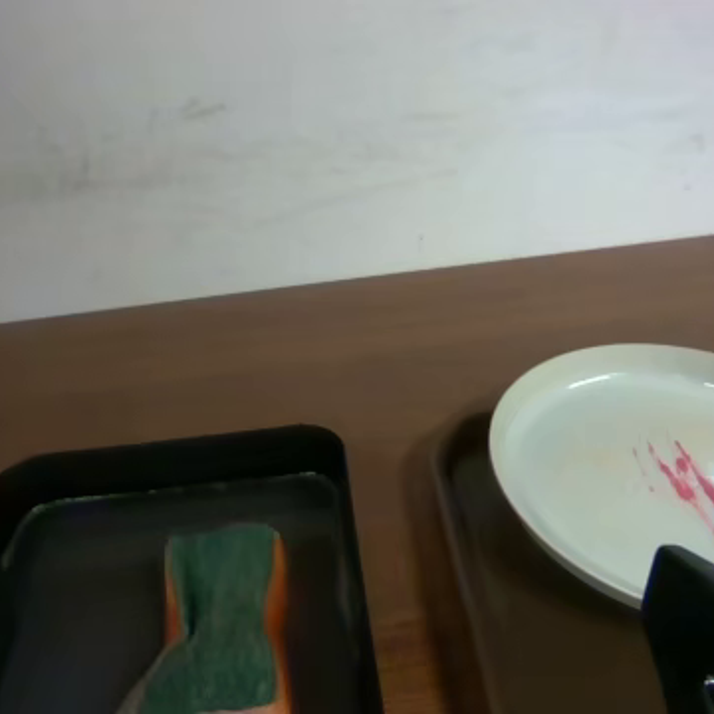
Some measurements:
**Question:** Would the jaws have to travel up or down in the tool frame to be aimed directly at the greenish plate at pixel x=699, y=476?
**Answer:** Down.

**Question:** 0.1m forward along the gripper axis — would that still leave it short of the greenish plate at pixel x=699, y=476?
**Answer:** Yep.

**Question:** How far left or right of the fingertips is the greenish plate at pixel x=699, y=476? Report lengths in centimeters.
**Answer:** 19cm to the right.

